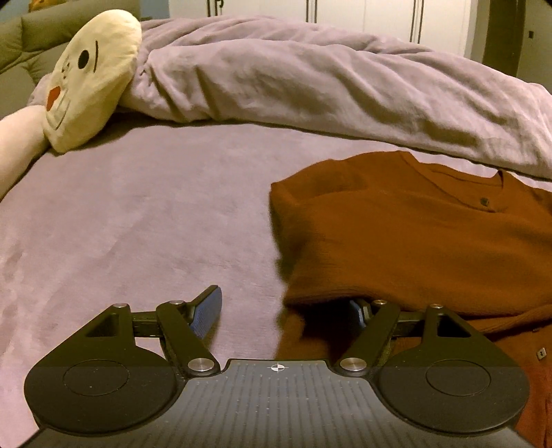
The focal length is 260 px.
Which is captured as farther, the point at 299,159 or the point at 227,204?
the point at 299,159

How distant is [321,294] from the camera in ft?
0.43

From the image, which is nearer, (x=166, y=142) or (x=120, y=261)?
(x=120, y=261)

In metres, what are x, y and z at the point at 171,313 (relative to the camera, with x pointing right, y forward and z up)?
(-0.040, 0.090, -0.033)

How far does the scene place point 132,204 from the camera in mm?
248

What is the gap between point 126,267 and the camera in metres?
0.19

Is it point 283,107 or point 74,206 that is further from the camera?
point 283,107

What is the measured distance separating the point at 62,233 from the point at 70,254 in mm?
44

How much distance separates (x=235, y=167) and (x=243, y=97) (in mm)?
143

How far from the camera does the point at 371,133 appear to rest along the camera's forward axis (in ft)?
1.09

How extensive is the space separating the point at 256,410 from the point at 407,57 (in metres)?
0.55

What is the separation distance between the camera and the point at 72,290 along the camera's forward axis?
16.7 centimetres

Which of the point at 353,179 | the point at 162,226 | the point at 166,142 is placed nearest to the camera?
the point at 162,226

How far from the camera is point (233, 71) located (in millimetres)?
341

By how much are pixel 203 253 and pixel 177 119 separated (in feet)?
0.99

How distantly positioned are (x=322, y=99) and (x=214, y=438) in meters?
0.38

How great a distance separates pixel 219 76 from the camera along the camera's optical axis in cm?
34.5

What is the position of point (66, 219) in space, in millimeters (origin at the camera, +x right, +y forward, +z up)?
(-246, 231, 10)

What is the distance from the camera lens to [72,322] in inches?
5.74

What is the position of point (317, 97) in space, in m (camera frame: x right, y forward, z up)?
(0.061, 0.330, 0.188)

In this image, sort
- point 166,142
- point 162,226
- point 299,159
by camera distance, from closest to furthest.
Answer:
point 162,226 → point 299,159 → point 166,142

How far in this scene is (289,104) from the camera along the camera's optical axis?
13.72 inches

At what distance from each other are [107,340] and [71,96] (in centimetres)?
48.2
